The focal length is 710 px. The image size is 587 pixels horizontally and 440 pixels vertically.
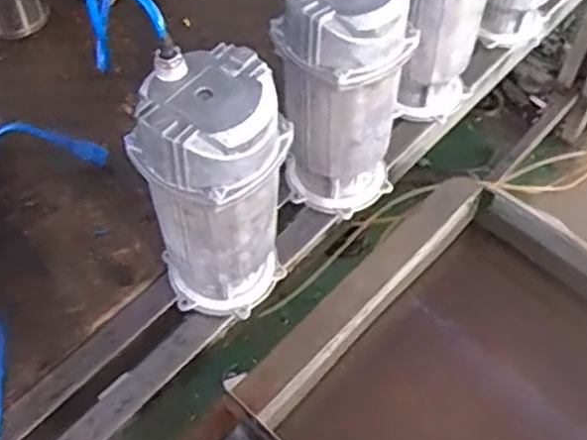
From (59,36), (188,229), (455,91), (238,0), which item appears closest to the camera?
(188,229)

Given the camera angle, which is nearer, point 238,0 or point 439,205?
point 439,205

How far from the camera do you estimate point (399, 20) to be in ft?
2.254

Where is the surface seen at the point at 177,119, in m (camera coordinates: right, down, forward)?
(-0.097, -0.085, 0.590)

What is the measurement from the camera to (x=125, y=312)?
0.819 m

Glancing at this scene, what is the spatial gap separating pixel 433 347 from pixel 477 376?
65mm

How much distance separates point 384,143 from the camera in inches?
32.28

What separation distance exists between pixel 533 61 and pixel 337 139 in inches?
56.71

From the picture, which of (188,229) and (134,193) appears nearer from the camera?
(188,229)

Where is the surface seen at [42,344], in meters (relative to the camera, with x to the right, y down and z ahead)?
(-0.282, 0.139, 0.794)

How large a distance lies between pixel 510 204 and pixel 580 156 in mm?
1209

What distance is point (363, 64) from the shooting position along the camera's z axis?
2.312 feet

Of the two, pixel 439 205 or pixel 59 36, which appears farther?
pixel 59 36

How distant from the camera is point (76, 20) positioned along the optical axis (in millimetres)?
1129

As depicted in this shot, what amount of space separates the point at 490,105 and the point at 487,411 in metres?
1.387

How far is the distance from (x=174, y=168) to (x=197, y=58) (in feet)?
0.349

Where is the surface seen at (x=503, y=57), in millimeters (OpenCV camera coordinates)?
(318, -247, 1086)

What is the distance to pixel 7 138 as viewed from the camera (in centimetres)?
93.0

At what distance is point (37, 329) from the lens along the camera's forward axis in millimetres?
804

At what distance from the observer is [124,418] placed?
29.24 inches

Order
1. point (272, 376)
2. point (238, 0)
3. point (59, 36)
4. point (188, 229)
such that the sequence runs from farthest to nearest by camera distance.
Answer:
point (238, 0), point (59, 36), point (272, 376), point (188, 229)

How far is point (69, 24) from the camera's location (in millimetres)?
1132

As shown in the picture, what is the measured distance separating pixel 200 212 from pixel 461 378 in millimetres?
479
